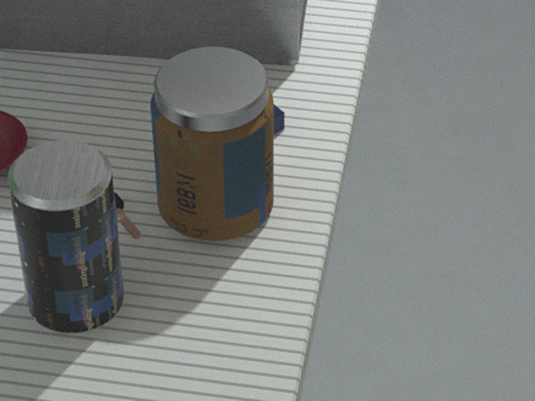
Please tell me the depth of the jar @ column 213, row 143 as seen from the camera.
a: 1022 mm
b: 3910 mm
c: 1999 mm
-> a: 1022 mm
The can @ column 67, row 236 is less than 2000 mm from camera, true?
a: Yes
b: No
-> a: Yes
What distance separates the spot at pixel column 461, row 263 from the camera?
a: 2111 mm
b: 4476 mm
c: 996 mm
-> a: 2111 mm
For the spot at pixel column 109, row 52 and the spot at pixel column 244, row 84, which is farther from the camera?
a: the spot at pixel column 109, row 52
b: the spot at pixel column 244, row 84
-> a: the spot at pixel column 109, row 52
Is the spot at pixel column 279, row 58 set back farther from the camera than the spot at pixel column 145, row 312?
a: Yes
b: No
-> a: Yes
Any idea how far the can @ column 67, row 236 is from the jar @ column 213, row 143?
a: 494 mm
b: 248 mm
c: 125 mm
-> c: 125 mm
